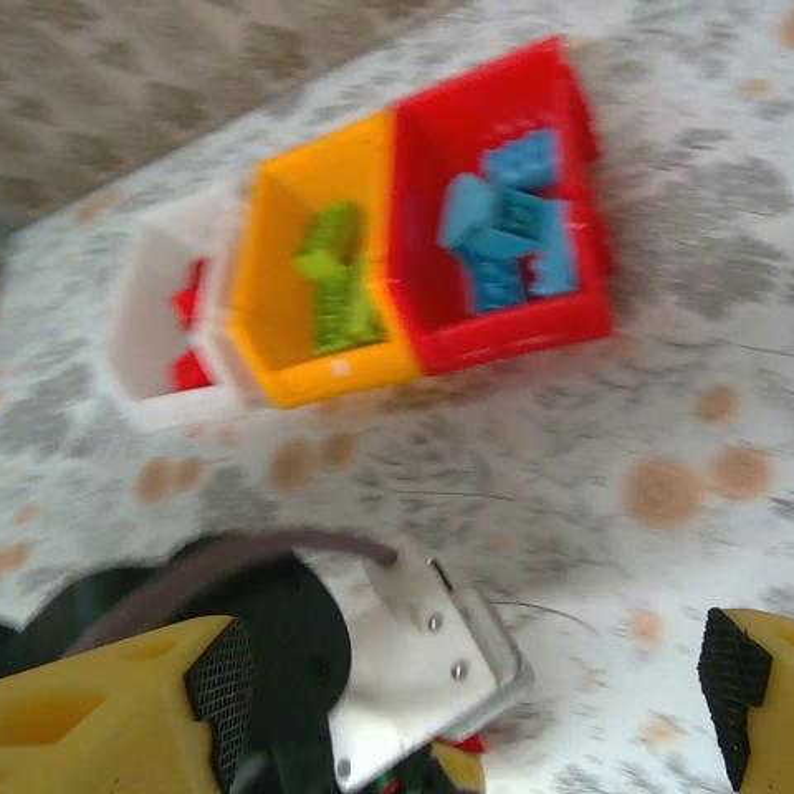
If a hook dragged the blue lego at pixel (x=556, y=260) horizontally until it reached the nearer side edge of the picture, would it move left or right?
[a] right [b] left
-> a
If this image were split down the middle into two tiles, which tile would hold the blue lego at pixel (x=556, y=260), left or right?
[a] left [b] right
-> b
